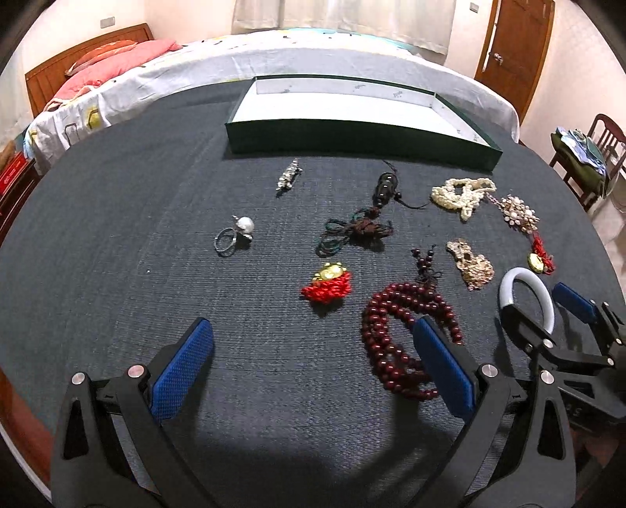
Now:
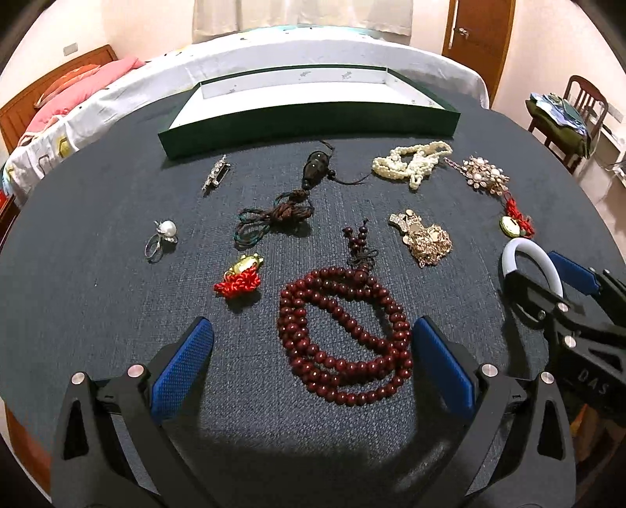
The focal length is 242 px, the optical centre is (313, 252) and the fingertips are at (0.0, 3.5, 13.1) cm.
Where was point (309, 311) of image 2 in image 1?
[389, 320]
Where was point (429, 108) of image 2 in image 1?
[477, 143]
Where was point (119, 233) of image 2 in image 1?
[177, 220]
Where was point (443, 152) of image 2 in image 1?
[487, 189]
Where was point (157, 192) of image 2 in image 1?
[221, 184]
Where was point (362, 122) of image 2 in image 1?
[420, 149]
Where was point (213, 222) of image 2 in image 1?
[289, 225]
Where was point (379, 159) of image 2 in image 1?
[438, 188]
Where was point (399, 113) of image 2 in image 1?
[452, 145]
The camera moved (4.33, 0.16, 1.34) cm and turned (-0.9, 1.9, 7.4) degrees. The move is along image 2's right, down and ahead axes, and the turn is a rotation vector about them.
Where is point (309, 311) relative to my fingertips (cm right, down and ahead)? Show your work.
Match in image 1: (389, 320)
Lens distortion: small
Corrected for the turn = (389, 320) rotated by (0.9, -1.9, -7.4) degrees = (388, 306)
Shift in x = 388 - 309 = 79 px
Pixels from centre = 388 - 313 = 75 px
Depth = (focal length × move right - pixels from centre × move ahead) / shift = (242 × 4.33 - 75 × 1.34) / 79 = (1047.86 - 100.5) / 79 = 947.36 / 79 = 12.0 cm
Right of the camera = (x - centre x) × depth / focal length = (309 - 313) × 12.0 / 242 = -0.2 cm
Down from the camera = (y - centre y) × depth / focal length = (311 - 252) × 12.0 / 242 = 2.9 cm
Offset = (right, down, depth) - fingertips = (-0.2, 2.9, 12.0) - (0.0, 3.5, 13.1) = (-0.2, -0.6, -1.1) cm
Is that point where the fingertips would close? yes
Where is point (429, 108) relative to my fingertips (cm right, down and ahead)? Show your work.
Match in image 1: (477, 143)
Lens distortion: too large to triangulate
Depth ≈ 20.1 cm
Right of the camera ≈ 12.3 cm
Down from the camera ≈ -15.3 cm
Offset = (right, down, depth) - fingertips = (12.3, -15.3, 20.1) - (0.0, 3.5, 13.1) = (12.3, -18.8, 7.0) cm
Is that point where the fingertips would close? no
